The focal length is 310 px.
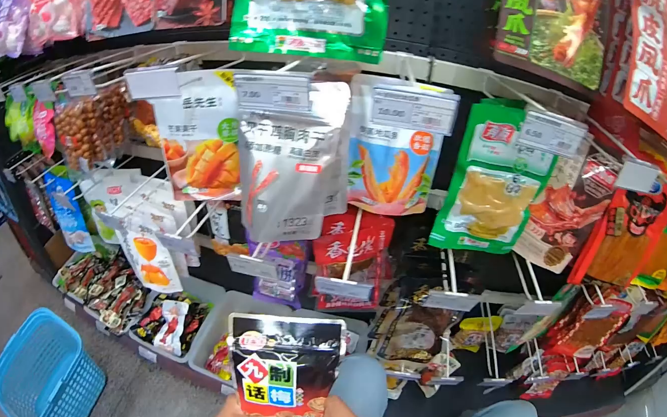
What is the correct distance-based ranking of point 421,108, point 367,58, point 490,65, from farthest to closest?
1. point 490,65
2. point 367,58
3. point 421,108

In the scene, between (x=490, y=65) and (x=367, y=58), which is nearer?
(x=367, y=58)

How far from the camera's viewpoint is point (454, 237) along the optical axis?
0.460m

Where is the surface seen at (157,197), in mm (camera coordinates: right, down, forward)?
(-408, -20, 641)

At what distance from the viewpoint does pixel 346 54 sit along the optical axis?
13.44 inches

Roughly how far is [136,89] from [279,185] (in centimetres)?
22.3

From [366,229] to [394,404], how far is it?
692 mm

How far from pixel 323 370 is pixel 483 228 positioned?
309 mm

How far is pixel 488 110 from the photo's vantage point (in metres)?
0.364

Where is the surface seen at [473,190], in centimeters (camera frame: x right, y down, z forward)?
(19.5, -2.3, 40.1)

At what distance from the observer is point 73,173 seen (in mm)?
485

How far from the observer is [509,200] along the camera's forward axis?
15.51 inches

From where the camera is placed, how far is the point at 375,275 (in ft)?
2.182

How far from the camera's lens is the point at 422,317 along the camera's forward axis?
52.1 cm

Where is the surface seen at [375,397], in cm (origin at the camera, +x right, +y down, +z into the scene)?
(8.5, 36.7, 51.6)

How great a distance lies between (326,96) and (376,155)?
15.6 centimetres

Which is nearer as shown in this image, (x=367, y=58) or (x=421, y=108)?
(x=421, y=108)

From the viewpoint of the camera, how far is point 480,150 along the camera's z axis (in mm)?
363

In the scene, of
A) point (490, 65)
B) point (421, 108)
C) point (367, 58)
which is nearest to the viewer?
point (421, 108)

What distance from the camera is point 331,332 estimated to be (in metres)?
0.397

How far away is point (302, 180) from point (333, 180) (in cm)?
5.8

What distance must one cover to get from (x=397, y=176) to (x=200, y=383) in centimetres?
96.1
